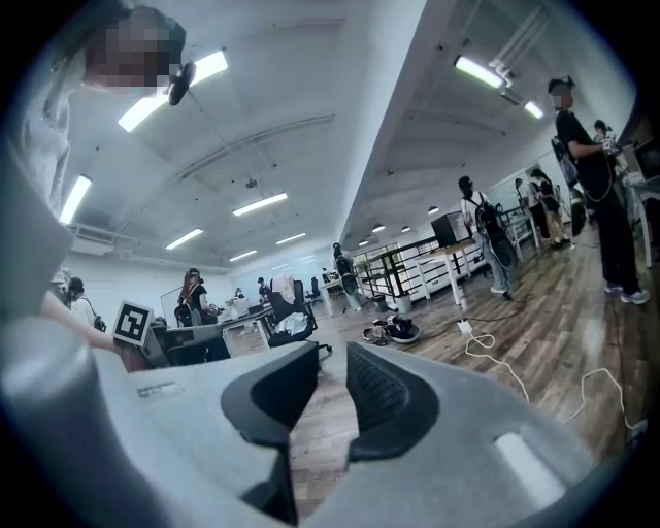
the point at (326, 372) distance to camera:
1.42 m.
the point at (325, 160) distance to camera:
3.35 m.
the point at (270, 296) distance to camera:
2.04 m.
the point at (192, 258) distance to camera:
4.45 m.
